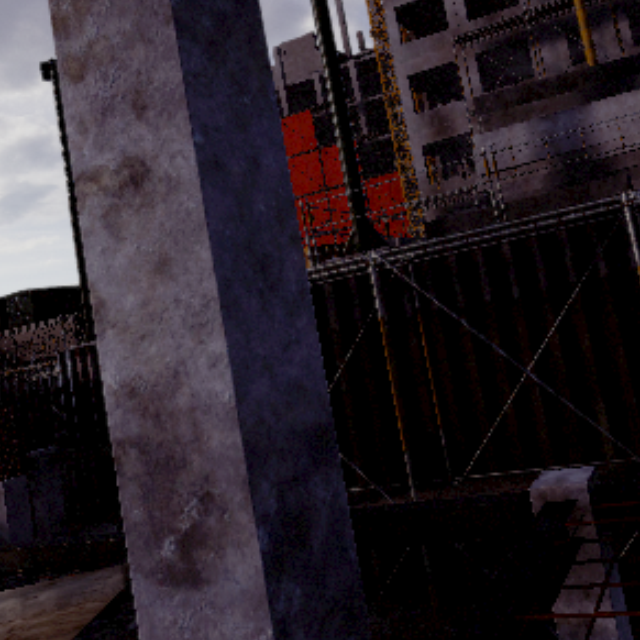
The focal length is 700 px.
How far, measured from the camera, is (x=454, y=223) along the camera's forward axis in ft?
43.9

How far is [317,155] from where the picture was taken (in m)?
66.0

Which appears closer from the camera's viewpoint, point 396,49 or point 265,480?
point 265,480

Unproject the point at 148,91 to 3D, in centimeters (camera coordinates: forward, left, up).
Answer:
(276, 64, 88)

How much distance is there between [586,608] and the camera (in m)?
6.99

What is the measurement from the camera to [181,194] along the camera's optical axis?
2.71 meters

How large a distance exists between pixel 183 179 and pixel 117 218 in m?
0.34

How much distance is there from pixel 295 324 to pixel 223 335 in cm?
45

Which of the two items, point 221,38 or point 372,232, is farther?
point 372,232

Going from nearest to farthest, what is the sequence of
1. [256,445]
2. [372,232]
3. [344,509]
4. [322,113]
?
[256,445], [344,509], [372,232], [322,113]

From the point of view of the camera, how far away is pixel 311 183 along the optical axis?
219 ft

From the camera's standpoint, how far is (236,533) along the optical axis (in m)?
2.69

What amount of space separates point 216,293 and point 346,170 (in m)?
11.5

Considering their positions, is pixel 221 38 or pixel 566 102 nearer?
pixel 221 38

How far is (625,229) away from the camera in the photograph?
34.3 ft

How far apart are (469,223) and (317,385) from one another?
10.7m

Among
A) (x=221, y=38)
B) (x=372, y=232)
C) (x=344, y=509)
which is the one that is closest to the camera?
(x=221, y=38)

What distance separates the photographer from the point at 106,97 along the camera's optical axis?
2866mm

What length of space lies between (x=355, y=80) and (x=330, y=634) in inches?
2644

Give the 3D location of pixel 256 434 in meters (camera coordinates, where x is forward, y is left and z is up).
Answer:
(2.71, 0.21, -0.40)

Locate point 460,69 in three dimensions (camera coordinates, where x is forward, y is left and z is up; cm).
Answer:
(3568, -746, 1348)

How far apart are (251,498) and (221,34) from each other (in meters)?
1.82

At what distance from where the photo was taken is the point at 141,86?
277 cm
